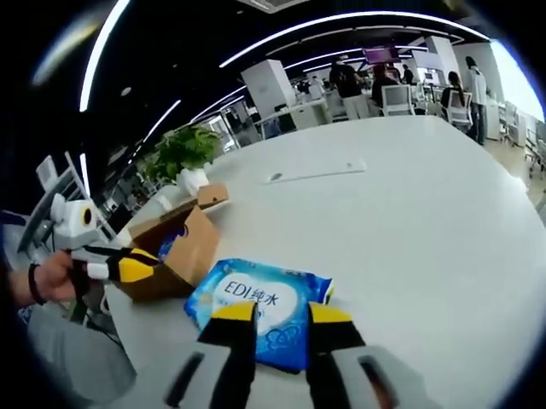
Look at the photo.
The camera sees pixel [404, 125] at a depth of 514 mm.
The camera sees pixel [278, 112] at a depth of 3276 mm.
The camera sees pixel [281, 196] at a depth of 417 mm.
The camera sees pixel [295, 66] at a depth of 4668 mm.
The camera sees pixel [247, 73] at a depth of 4074 mm.
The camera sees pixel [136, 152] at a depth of 4290 mm.
